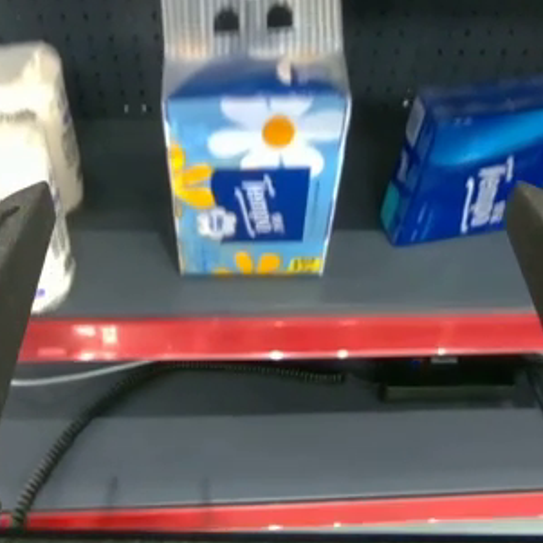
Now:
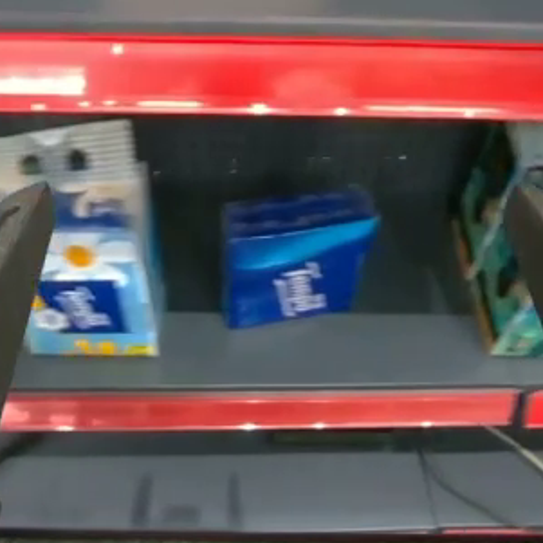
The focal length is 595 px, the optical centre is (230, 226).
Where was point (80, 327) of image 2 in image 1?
[247, 233]
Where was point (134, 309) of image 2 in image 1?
[317, 209]
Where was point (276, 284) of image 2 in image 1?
[468, 185]
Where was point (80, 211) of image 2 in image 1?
[285, 76]
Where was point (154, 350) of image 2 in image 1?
[320, 267]
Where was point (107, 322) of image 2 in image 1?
[279, 226]
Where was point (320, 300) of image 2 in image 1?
[498, 211]
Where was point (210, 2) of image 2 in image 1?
out of view
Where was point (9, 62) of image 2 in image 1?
out of view
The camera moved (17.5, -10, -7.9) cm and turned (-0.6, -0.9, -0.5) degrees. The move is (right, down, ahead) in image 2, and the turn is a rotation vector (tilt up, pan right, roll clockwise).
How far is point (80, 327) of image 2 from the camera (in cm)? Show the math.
Match in image 1: (247, 233)
Lens distortion: small
With the camera's turn undone = (247, 233) rotated by (0.6, 0.9, 0.5) degrees = (256, 227)
Shift in x = 256 - 80 = 176 px
Pixels from centre = 256 - 230 = 26 px
Depth = (focal length * move right - pixels from centre * move ahead) / shift = (595 * 17.5 - 26 * (-7.9)) / 176 = (10412.5 - (-205.4)) / 176 = 10617.9 / 176 = 60.3 cm
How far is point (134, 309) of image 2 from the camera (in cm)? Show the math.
Match in image 1: (317, 209)
Lens distortion: small
With the camera's turn undone = (317, 209) rotated by (0.6, 0.9, 0.5) degrees = (327, 204)
Shift in x = 327 - 134 = 193 px
Pixels from centre = 327 - 230 = 97 px
Depth = (focal length * move right - pixels from centre * move ahead) / shift = (595 * 17.5 - 97 * (-7.9)) / 193 = (10412.5 - (-766.3)) / 193 = 11178.8 / 193 = 57.9 cm
